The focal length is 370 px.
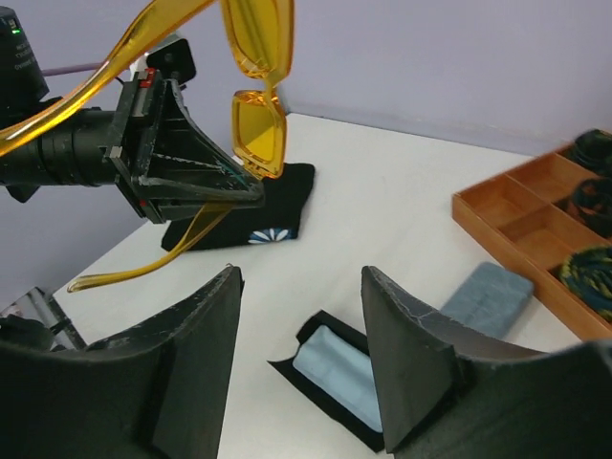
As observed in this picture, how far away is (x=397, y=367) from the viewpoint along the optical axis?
9.0 cm

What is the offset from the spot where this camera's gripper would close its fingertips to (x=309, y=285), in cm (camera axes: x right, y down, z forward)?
(0.7, 6.5, 41.3)

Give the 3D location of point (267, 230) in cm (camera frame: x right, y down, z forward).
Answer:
(-6.7, 0.0, 64.6)

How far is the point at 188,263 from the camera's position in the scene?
2.201ft

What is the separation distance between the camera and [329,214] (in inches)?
26.18

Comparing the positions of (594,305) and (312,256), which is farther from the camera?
(312,256)

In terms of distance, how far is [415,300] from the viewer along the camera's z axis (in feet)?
0.347

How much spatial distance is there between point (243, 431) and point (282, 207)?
37.3cm

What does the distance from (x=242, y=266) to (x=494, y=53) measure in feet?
1.766

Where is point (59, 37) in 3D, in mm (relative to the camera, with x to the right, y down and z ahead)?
(-431, -338, 646)

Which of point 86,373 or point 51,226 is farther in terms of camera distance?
point 51,226

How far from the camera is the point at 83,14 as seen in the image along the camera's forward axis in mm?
660

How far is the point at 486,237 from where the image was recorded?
51.0cm

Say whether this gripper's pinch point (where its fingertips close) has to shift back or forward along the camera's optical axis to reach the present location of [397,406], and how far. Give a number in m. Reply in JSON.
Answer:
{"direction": "back", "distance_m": 0.059}

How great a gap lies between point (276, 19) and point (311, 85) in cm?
79.3

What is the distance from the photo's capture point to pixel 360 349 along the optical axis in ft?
1.474

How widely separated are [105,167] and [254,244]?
0.406 metres

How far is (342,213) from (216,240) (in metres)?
0.232

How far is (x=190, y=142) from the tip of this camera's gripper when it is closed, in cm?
17.2

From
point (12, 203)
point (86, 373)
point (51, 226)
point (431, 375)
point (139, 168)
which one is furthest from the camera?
point (51, 226)

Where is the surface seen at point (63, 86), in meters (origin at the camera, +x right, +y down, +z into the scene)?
(-0.441, -0.263, 0.673)

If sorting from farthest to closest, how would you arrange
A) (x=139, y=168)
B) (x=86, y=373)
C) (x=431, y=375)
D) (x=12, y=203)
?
(x=12, y=203), (x=139, y=168), (x=431, y=375), (x=86, y=373)

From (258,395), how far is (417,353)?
17.07 inches

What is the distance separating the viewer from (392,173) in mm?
701

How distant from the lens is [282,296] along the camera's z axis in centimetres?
56.2

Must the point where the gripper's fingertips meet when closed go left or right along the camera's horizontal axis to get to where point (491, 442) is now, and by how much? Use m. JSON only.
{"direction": "right", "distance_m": 0.028}
